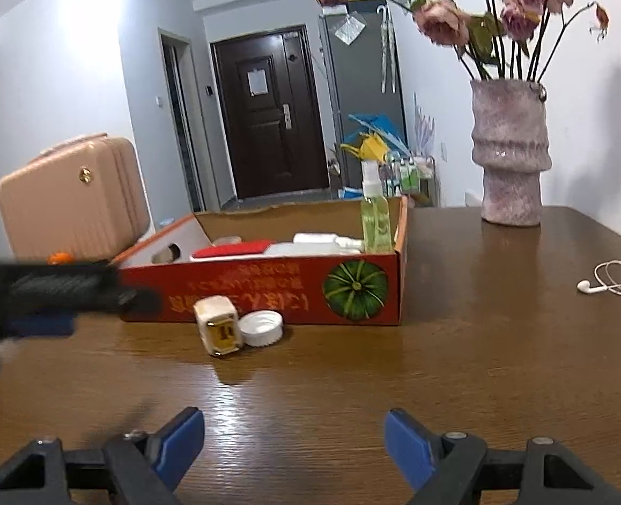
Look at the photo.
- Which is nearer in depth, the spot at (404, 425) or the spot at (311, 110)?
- The spot at (404, 425)
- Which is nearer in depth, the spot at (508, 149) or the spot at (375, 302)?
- The spot at (375, 302)
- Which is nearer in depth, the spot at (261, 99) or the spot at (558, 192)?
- The spot at (558, 192)
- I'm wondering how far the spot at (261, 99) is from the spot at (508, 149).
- 455.1 cm
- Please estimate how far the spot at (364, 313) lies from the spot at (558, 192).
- 68.6 cm
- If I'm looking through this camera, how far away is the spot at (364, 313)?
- 35.3 cm
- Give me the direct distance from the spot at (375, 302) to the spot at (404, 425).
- 24.2 cm
